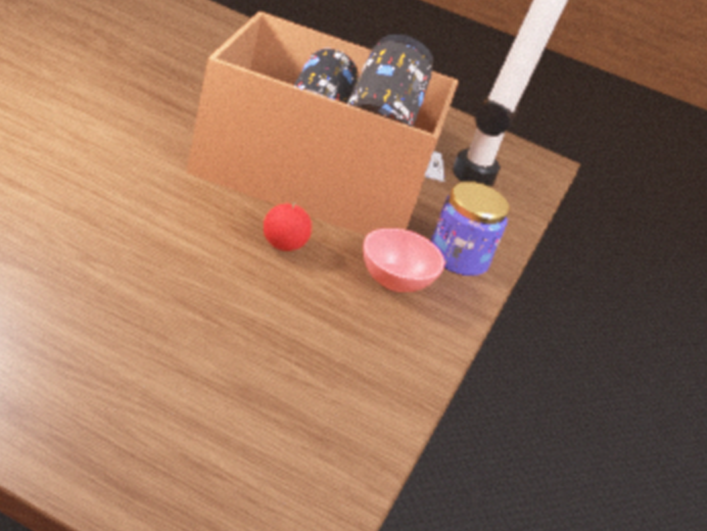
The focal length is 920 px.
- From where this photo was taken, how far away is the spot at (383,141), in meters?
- 1.137 meters
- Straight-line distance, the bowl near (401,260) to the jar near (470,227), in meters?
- 0.099 meters
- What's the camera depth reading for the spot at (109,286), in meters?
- 1.013 meters
